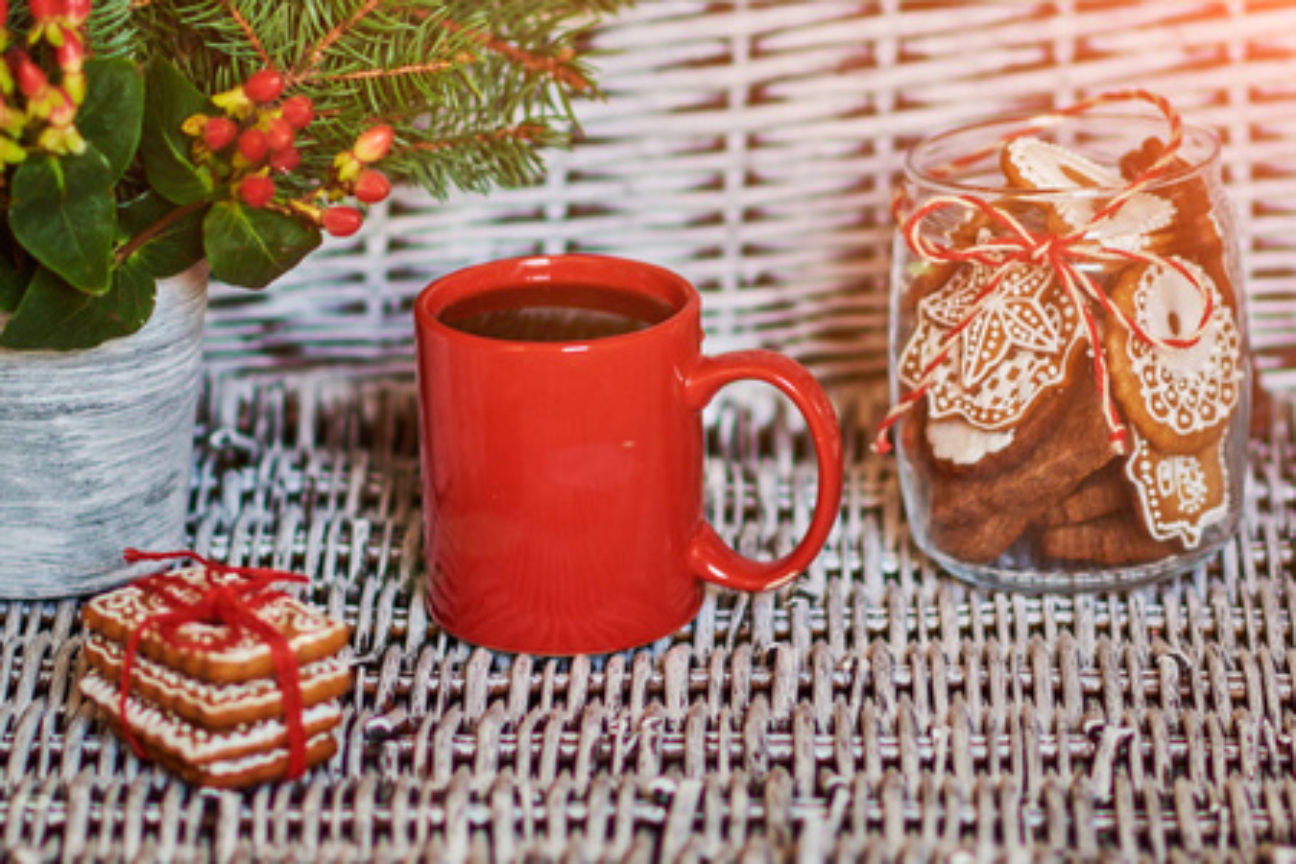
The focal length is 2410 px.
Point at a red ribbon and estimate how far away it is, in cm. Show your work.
Location: (1049, 257)
Edge pixels: (874, 442), (1182, 142)
Size in the image = √((1182 - 874)² + (442 - 142)²) = 430 px
Real size ≈ 12.7 cm
Distance = focal length × real size / size in the image = 2410 × 12.7 / 430 = 71.2 cm
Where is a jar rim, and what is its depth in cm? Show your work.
Location: (1041, 125)
Edge pixels: (905, 159), (1219, 145)
Size in the image = √((1219 - 905)² + (159 - 145)²) = 314 px
Real size ≈ 10.0 cm
Distance = focal length × real size / size in the image = 2410 × 10.0 / 314 = 76.8 cm
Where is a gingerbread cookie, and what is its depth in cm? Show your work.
Location: (214, 695)
Edge pixels: (90, 663), (341, 695)
Size in the image = √((341 - 90)² + (695 - 663)²) = 253 px
Real size ≈ 6.8 cm
Distance = focal length × real size / size in the image = 2410 × 6.8 / 253 = 64.8 cm
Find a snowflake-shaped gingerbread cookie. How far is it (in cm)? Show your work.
Location: (992, 344)
Edge pixels: (905, 384), (1064, 295)
Size in the image = √((1064 - 905)² + (384 - 295)²) = 182 px
Real size ≈ 5.4 cm
Distance = focal length × real size / size in the image = 2410 × 5.4 / 182 = 71.5 cm
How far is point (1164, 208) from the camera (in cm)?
72.6
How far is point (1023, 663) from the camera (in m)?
0.717
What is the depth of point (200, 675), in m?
0.650
